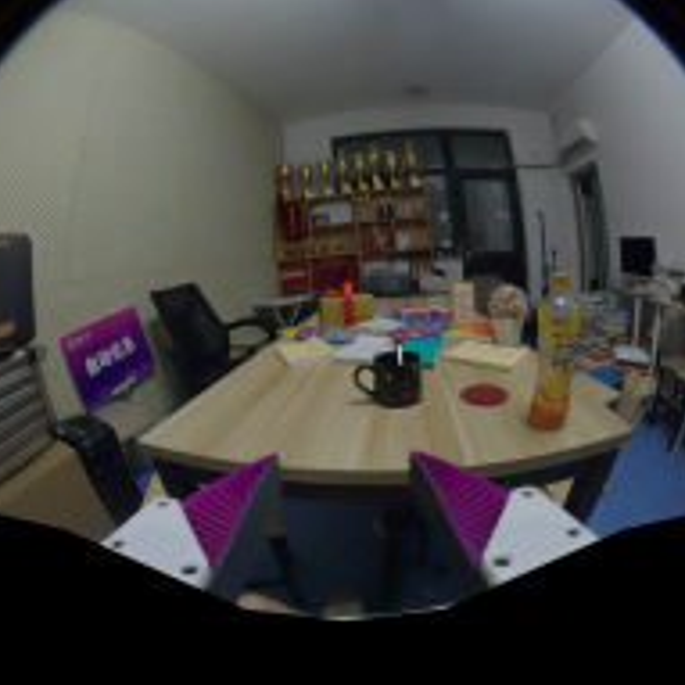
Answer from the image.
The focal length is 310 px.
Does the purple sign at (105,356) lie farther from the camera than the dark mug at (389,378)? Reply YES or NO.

YES

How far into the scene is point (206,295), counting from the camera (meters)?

2.37 m

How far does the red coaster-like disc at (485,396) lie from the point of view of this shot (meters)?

0.52 m

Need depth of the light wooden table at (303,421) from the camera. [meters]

0.51 m

